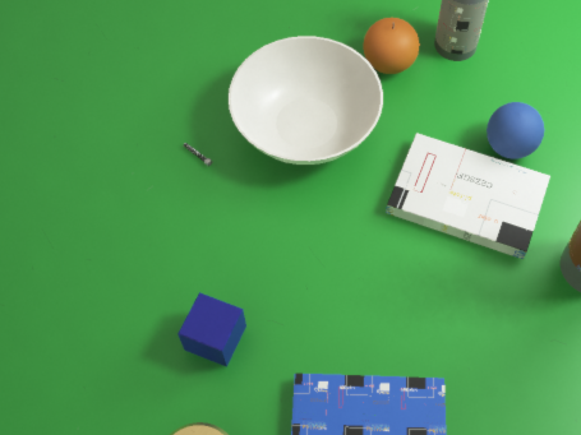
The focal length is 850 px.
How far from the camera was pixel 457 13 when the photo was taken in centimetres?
106.4

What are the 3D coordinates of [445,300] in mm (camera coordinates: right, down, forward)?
(180, 97, 973)

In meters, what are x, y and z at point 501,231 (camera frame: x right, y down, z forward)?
(0.250, 0.017, 0.990)

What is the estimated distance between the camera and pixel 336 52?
1093 mm

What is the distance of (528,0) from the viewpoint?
119.1cm

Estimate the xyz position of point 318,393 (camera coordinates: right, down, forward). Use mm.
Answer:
(30, 189, 904)

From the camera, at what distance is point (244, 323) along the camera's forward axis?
951 millimetres

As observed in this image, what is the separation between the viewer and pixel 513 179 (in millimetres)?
1024

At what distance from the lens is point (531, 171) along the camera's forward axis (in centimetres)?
102.8

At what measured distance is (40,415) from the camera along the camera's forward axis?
3.034 feet

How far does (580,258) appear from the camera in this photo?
926mm

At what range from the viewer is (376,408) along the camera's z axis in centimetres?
89.3
